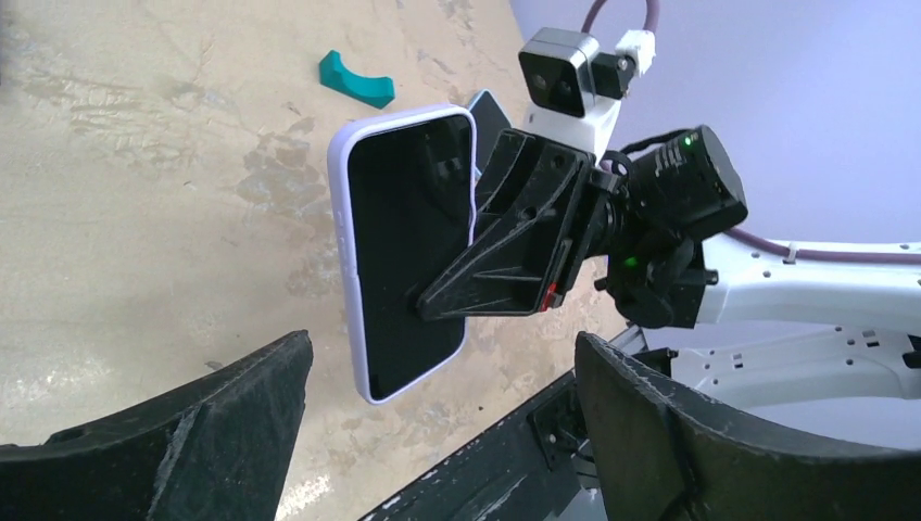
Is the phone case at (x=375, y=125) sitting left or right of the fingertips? left
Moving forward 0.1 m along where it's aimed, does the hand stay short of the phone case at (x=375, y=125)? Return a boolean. false
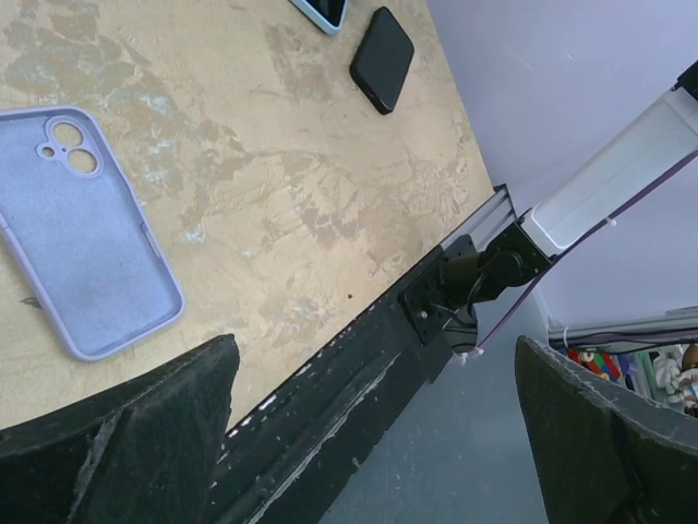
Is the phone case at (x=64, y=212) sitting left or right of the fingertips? left
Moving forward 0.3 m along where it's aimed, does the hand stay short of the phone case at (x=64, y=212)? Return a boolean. false
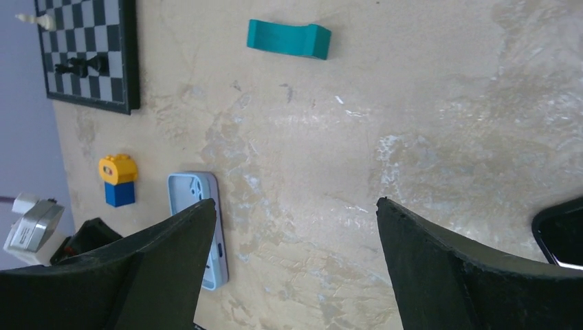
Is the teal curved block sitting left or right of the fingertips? left
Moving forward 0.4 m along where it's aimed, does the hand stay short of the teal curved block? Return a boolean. false
